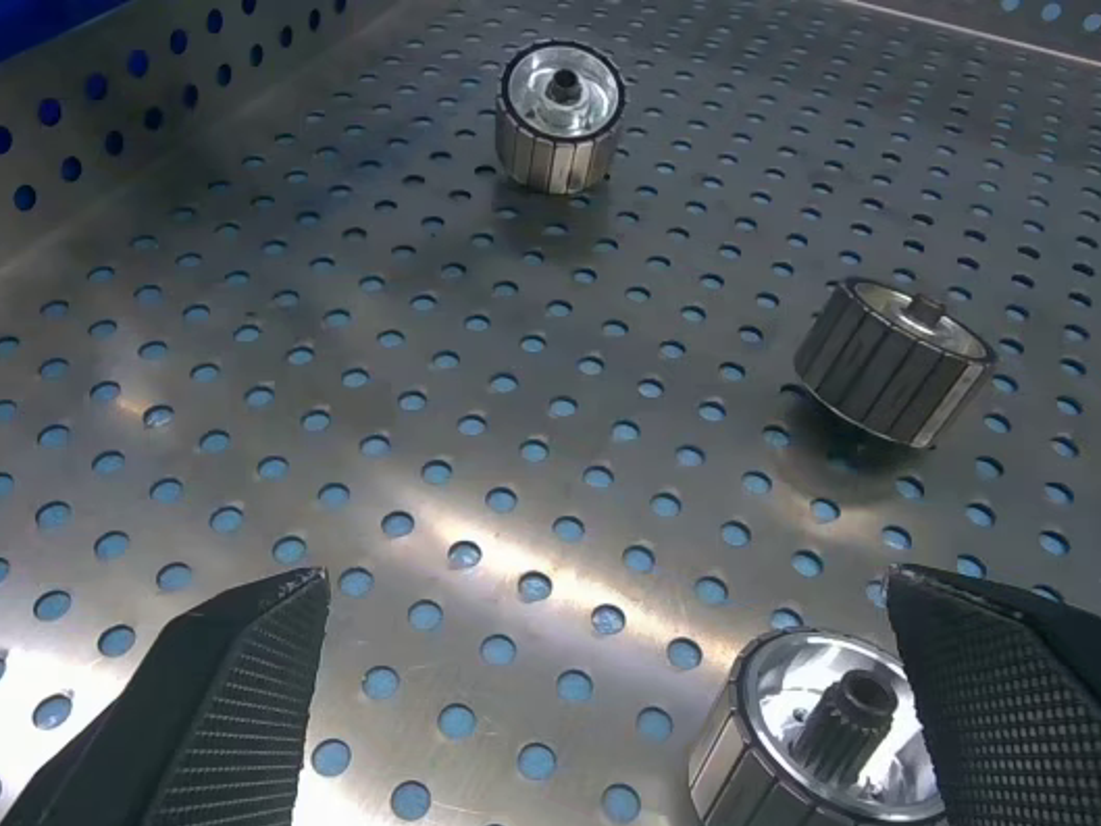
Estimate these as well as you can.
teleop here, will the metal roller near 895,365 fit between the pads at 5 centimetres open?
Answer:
yes
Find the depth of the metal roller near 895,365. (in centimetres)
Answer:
17.4
